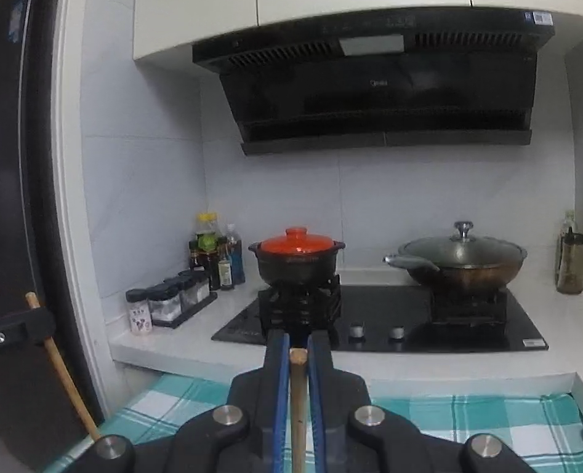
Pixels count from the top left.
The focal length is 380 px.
Seen from the camera, pixel (379, 207) lies at a depth of 45.9 inches.
Of pixel (135, 147) and pixel (534, 390), the more distant from the viewpoint is pixel (135, 147).
The z-distance from the camera to pixel (169, 143) is 43.5 inches.
In the depth comparison of pixel (164, 170) and pixel (53, 101), the closer one is pixel (53, 101).
From where the picture was taken, pixel (94, 337) is about 31.0 inches away.
